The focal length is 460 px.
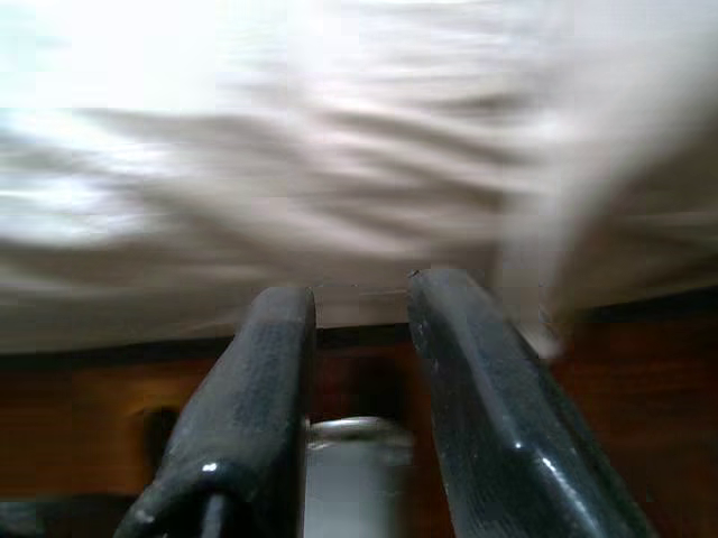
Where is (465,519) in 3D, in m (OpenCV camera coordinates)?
(0.017, 0.040, 0.070)

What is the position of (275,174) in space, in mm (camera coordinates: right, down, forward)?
(-41, -45, 221)

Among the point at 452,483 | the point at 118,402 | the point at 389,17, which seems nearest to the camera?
the point at 452,483

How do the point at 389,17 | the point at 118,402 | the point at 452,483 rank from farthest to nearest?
1. the point at 118,402
2. the point at 389,17
3. the point at 452,483

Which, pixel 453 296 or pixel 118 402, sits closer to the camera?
pixel 453 296

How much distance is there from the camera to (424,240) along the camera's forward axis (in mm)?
230

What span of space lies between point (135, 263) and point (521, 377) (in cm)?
23.0

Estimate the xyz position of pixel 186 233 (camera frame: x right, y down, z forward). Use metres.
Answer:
(-0.089, -0.016, 0.231)

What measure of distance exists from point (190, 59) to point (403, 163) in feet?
0.399

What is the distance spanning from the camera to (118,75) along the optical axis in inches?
9.07

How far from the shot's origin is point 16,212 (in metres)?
0.232

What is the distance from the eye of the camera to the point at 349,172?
0.217 metres

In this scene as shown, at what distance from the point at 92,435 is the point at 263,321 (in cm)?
102.6

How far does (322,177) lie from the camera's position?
0.219m

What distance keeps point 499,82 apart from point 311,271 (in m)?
0.135

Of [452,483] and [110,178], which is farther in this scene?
[110,178]

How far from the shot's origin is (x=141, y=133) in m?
0.224

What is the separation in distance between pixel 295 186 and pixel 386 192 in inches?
1.78

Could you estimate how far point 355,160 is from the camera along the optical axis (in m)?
0.216

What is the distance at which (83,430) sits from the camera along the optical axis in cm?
89.5

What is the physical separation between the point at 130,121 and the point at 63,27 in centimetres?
7.3

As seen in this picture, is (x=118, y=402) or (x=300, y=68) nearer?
(x=300, y=68)

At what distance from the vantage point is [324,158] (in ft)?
0.712
